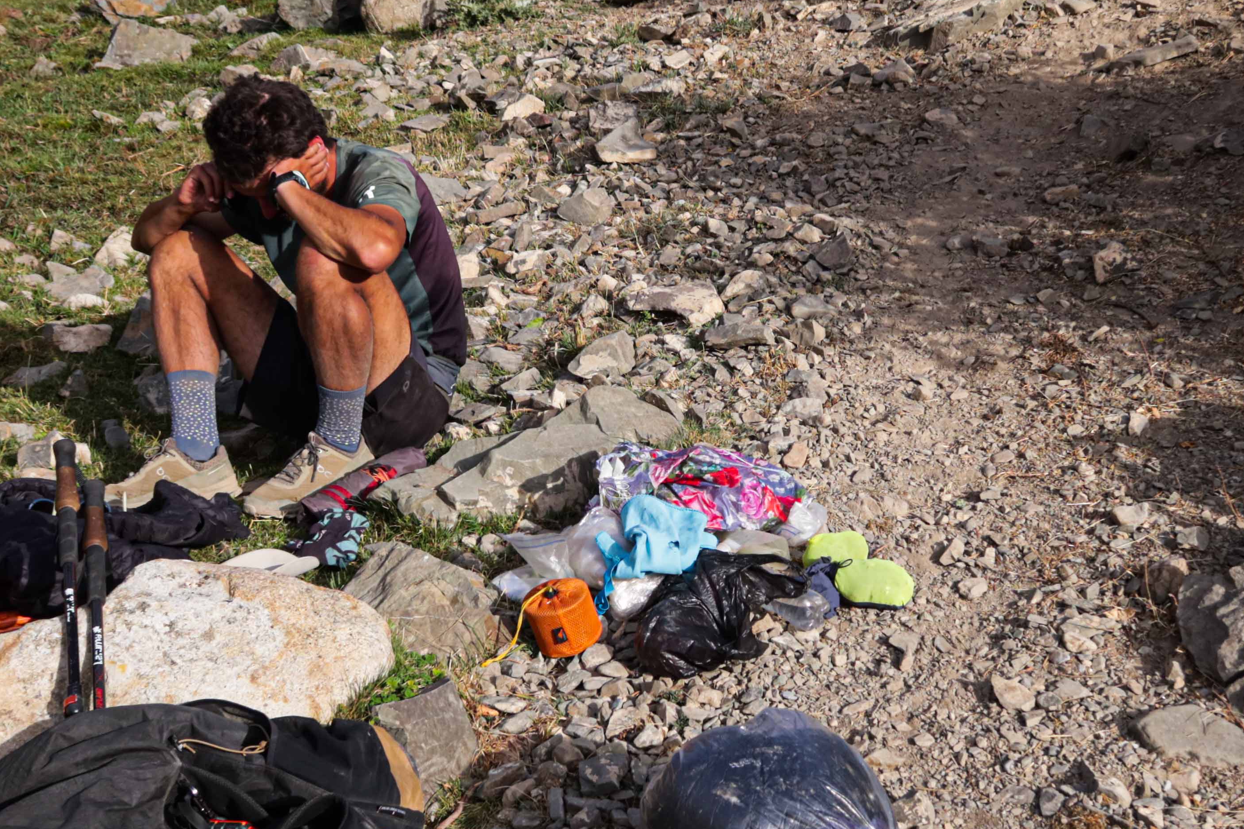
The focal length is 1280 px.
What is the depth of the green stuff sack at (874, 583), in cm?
384.4
